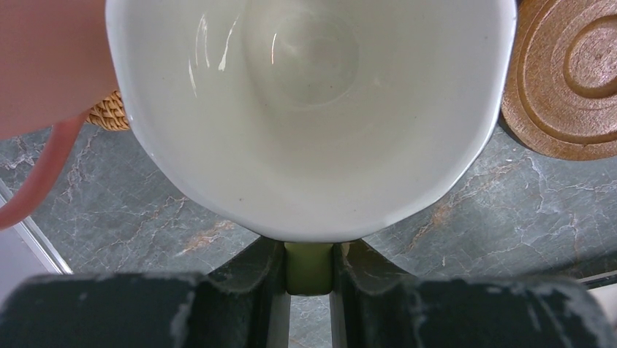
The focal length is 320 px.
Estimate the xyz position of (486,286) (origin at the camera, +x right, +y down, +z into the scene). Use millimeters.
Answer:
(19, 12, 33)

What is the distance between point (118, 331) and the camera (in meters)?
0.031

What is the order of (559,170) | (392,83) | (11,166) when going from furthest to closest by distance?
(11,166) → (559,170) → (392,83)

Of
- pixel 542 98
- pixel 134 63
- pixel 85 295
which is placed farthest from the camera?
pixel 542 98

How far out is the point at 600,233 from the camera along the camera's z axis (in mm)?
199

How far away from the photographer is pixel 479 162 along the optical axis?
190 millimetres

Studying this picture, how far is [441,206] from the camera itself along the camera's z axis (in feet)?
0.658

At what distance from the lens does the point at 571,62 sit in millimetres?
162

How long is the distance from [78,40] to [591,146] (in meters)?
0.258

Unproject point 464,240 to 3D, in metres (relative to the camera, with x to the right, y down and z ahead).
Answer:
(0.104, 0.044, 0.208)

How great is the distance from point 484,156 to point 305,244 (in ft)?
0.484

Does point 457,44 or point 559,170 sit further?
point 559,170

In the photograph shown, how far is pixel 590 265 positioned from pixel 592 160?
0.076 meters

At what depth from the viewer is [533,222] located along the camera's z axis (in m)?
0.200

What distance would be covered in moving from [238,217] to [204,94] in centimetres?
3.9

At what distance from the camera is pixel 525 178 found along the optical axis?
19.1cm

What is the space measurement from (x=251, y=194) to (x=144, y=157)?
149 millimetres

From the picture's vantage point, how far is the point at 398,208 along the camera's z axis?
8.1cm

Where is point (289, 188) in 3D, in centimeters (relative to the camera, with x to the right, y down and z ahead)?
(-0.6, 0.4, 9.2)

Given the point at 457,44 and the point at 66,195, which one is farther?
the point at 66,195

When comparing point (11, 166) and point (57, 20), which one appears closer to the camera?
point (57, 20)

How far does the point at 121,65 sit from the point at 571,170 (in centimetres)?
23.4

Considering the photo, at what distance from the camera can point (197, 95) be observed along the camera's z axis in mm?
91
